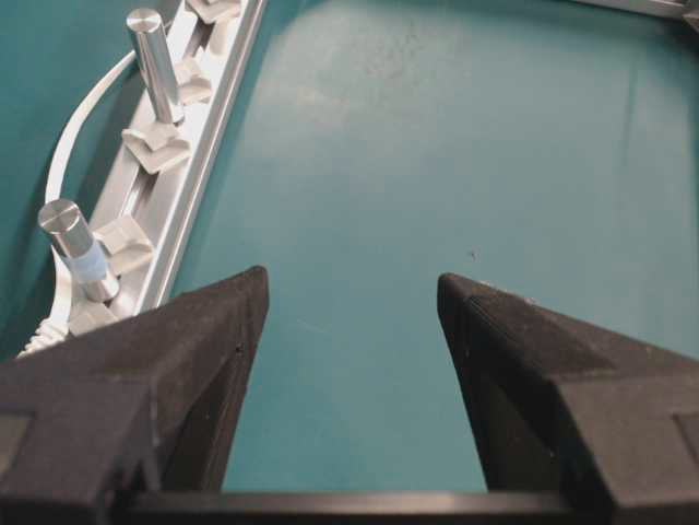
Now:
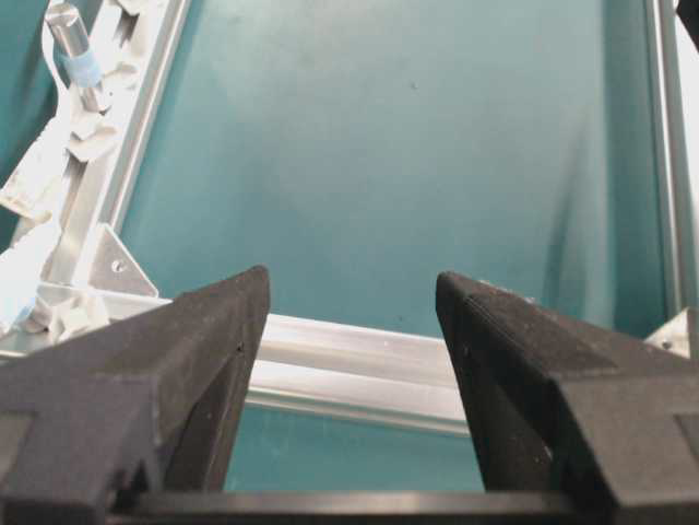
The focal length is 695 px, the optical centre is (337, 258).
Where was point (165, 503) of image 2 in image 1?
on the gripper
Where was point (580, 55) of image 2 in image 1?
[670, 220]
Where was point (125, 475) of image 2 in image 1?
on the gripper
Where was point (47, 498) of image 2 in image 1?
on the gripper
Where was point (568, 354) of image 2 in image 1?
on the gripper
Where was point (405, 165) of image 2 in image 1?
hidden
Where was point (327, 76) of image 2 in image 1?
[373, 239]
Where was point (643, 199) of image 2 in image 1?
out of view
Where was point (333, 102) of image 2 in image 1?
[380, 273]
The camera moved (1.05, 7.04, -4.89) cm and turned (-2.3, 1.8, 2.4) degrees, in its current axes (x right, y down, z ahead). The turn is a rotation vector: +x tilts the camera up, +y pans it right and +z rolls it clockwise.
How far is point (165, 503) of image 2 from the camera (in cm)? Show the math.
Same point in image 1: it moves with the camera, so can't triangulate
Estimated depth ≈ 7.7 cm
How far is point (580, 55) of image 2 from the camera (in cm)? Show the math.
Same point in image 1: (670, 220)
Lens distortion: small
Without the rotation = (670, 220) rotated by (2.3, -1.8, -2.4) degrees = (642, 179)
Disparity in y = 179 - 55 = 124 px
Pixels from centre = 179 - 258 = -79 px
Depth = (focal length × move down - pixels from centre × move ahead) / disparity = (695 × 7.04 - (-79) × (-4.89)) / 124 = (4892.8 - 386.31) / 124 = 4506.49 / 124 = 36.3 cm
